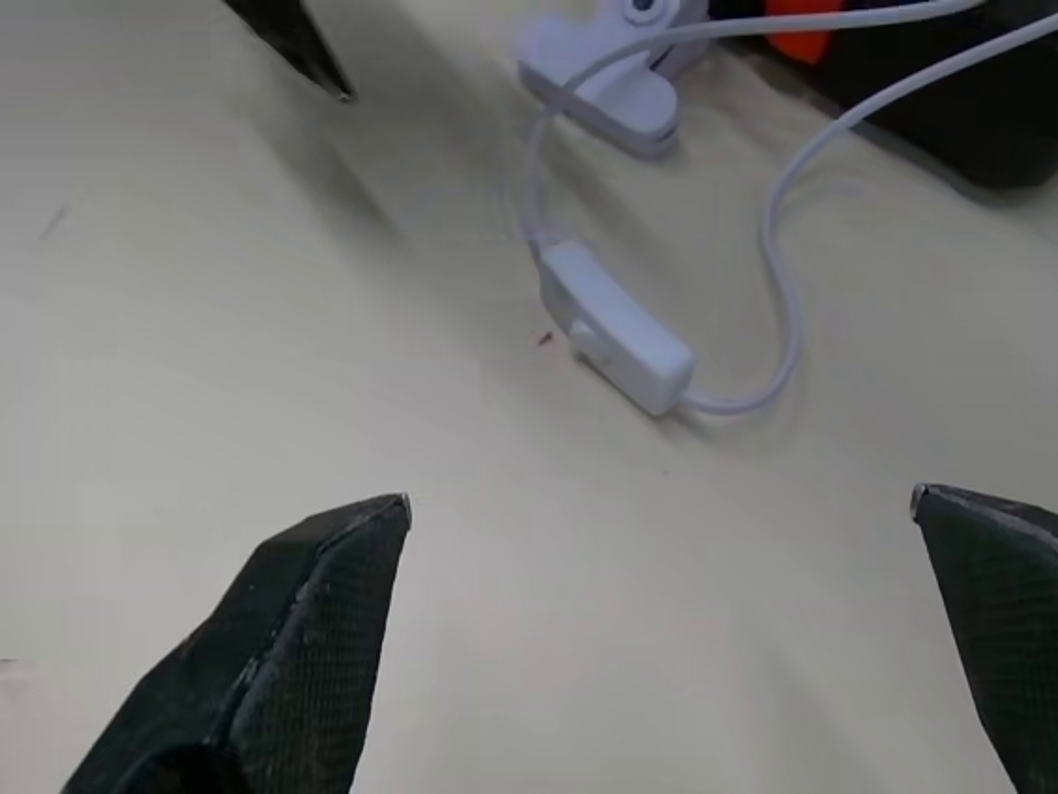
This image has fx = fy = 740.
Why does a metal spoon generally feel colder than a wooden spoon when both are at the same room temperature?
Metal conducts heat away from the hand more quickly than wood does.
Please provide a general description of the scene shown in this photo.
The photo shows a pale, smooth surface on which a white cable with an inline switch is lying. A white clip-like object and a black object with a red-orange part are near the top, partly out of view. Dark gripper fingers extend in from the lower corners, and another dark, pointed tip is visible at the upper left.
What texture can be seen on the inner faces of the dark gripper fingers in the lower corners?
The inner faces have a fine, ridged, grid-like texture.
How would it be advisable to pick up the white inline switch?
It would be advisable to grasp the switch by the sides of its rigid housing and lift it gently, without pulling on the cable.
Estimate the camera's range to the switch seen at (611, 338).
Depth: 227mm.
